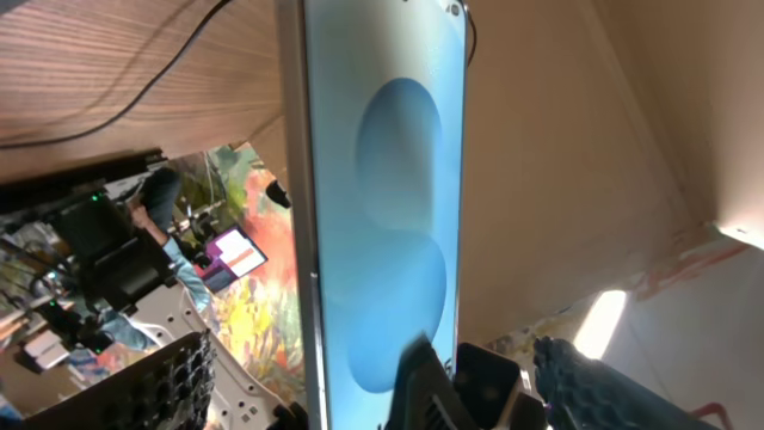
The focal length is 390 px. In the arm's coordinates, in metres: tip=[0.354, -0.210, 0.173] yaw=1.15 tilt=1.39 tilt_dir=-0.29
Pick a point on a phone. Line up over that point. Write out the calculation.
Phone: pixel (375, 51)
Where the gripper would land: (330, 290)
Gap right in the picture ≈ 0.040 m
Gap up in the picture ≈ -0.013 m (measured in the arm's xy plane; from this camera angle, the point appears above the landing spot)
Picture right, in the arm's axes = (cos(yaw), sin(yaw)) = (cos(1.15), sin(1.15)) = (0.408, 0.913)
Picture up, in the arm's axes = (-sin(yaw), cos(yaw)) = (-0.913, 0.408)
Move = gap right × picture right + gap up × picture up = 0.040 × (0.408, 0.913) + (-0.013) × (-0.913, 0.408) = (0.028, 0.031) m
New position = tip + move = (0.354, -0.210) + (0.028, 0.031) = (0.382, -0.179) m
Distance to move = √(0.028² + 0.031²) = 0.042 m
Lined up already (within 0.02 m)? 0.042 ≥ 0.02, so no
